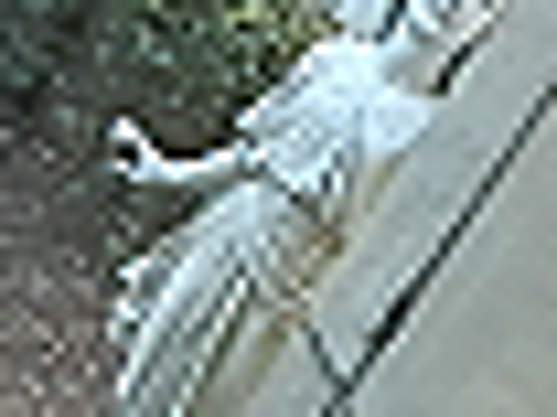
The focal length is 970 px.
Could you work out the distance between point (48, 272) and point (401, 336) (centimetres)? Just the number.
185.4
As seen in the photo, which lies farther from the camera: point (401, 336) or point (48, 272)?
point (48, 272)
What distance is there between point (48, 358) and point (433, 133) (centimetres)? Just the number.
159.9
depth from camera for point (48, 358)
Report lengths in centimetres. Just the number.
209.7
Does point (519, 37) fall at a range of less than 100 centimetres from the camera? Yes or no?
yes
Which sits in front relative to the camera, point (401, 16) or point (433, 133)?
point (433, 133)
